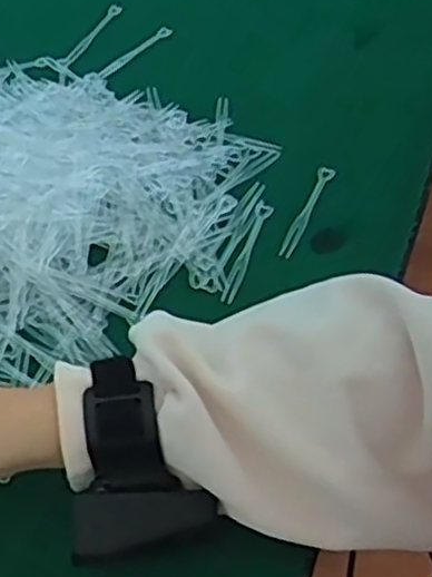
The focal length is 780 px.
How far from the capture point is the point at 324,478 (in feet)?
1.23

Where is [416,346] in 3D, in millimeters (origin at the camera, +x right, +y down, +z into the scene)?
(97, 29, 381)

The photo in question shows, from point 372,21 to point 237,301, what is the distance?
0.29 meters

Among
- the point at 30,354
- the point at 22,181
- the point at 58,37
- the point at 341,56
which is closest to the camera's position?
the point at 30,354

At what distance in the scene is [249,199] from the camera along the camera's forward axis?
54.3 centimetres

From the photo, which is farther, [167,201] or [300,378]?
[167,201]

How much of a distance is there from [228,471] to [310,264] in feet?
0.59

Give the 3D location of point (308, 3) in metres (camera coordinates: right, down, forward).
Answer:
(0.075, -0.232, 0.647)

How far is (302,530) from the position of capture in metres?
0.38

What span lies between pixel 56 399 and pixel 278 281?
18.1cm

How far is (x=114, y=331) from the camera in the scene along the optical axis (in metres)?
0.49

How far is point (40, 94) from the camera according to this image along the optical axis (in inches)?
23.66

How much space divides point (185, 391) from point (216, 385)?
18mm

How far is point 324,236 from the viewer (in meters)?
0.53

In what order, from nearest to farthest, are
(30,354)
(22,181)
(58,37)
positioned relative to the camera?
(30,354), (22,181), (58,37)

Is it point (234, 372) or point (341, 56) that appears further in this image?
point (341, 56)

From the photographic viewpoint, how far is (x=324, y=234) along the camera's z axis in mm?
530

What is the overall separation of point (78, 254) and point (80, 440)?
0.17 meters

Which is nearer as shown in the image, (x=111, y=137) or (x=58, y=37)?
(x=111, y=137)

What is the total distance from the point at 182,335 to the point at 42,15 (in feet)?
1.64

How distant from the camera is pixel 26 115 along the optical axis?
1.899 ft

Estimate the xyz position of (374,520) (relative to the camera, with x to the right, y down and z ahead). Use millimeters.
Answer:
(79, 116, 386)

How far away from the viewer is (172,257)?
0.51 meters
